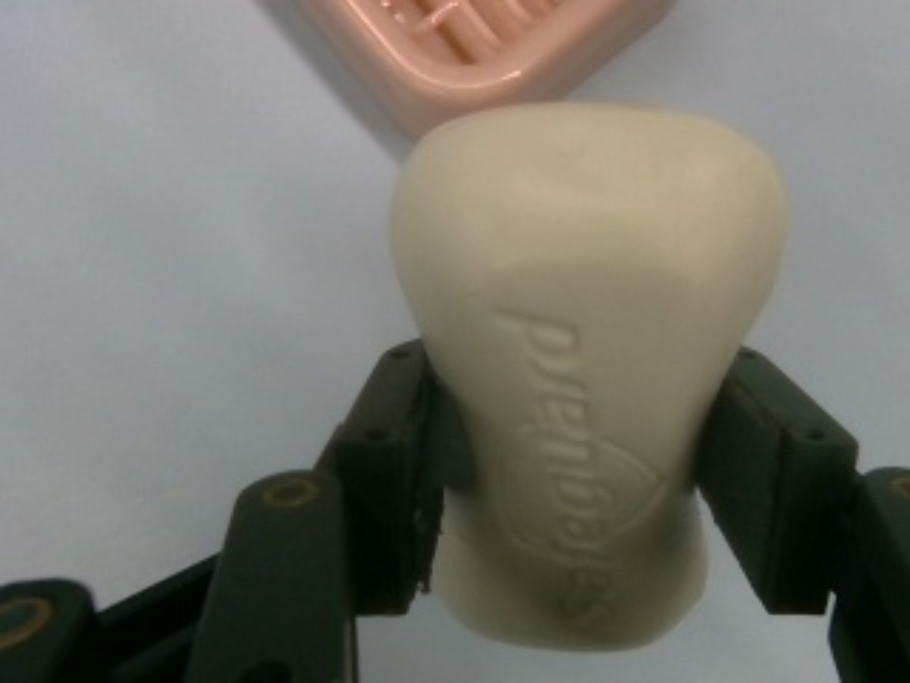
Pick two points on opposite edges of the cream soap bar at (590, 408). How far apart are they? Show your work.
True span ≈ 7.8 cm
Opposite edges: (590, 106), (590, 647)
Span in the image = 647 − 106 = 541 px
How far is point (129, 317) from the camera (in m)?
0.151
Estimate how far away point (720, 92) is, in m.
0.159
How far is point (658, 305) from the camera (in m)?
0.076
